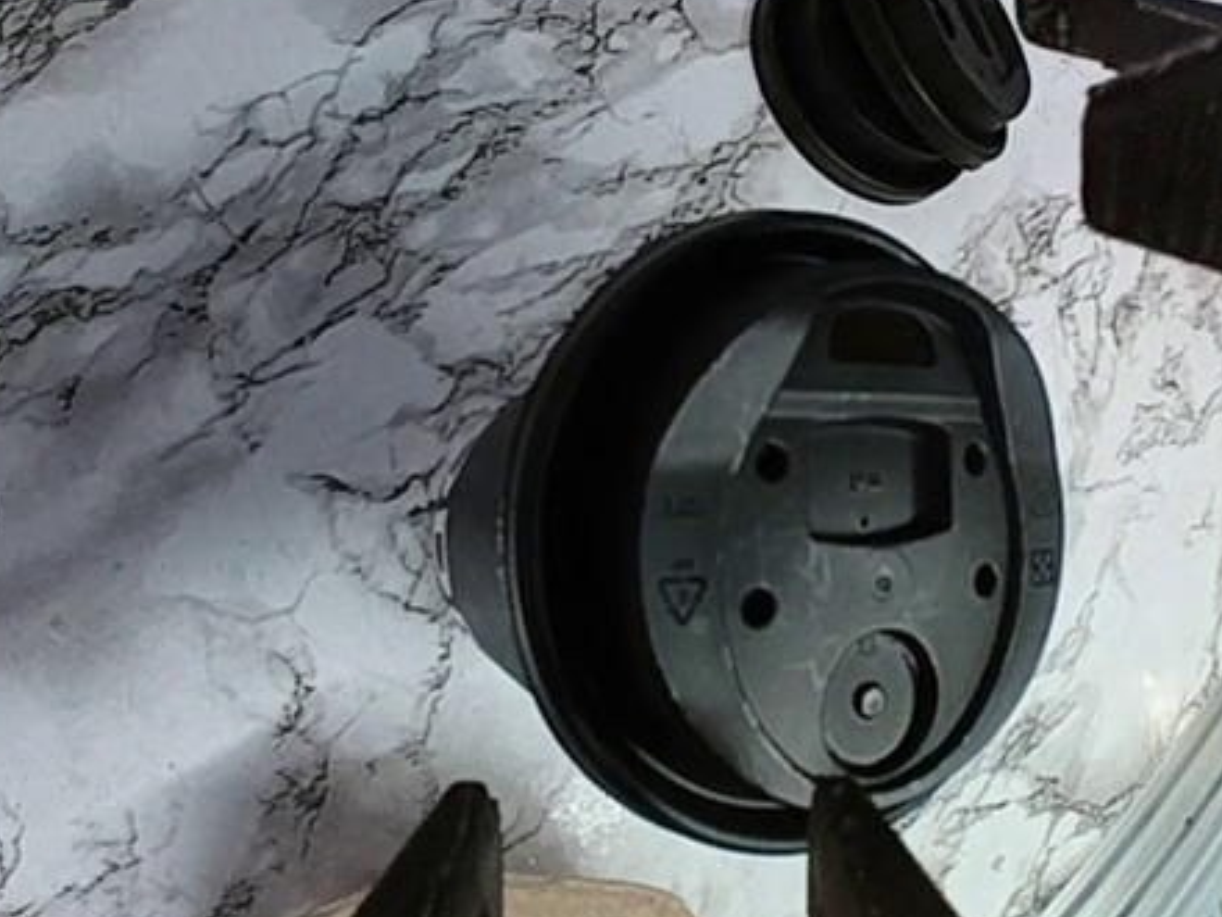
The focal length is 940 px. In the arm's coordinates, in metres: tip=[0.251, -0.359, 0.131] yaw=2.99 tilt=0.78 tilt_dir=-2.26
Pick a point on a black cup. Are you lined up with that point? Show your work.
Black cup: at (754, 537)
Spot straight below the gripper: (613, 798)
Offset right in the image ≈ 0.013 m
Offset up in the image ≈ 0.031 m
Image right, in the arm's axes = (cos(yaw), sin(yaw)) = (cos(2.99), sin(2.99)) = (-0.989, 0.151)
Image up, in the arm's axes = (-sin(yaw), cos(yaw)) = (-0.151, -0.989)
Move = offset right × image right + offset up × image up = 0.013 × (-0.989, 0.151) + 0.031 × (-0.151, -0.989) = (-0.018, -0.029) m
New position = tip + move = (0.251, -0.359) + (-0.018, -0.029) = (0.233, -0.388) m
Distance to move = √((-0.018)² + (-0.029)²) = 0.034 m
Lined up (within 0.02 m)? 0.034 ≥ 0.02, so no
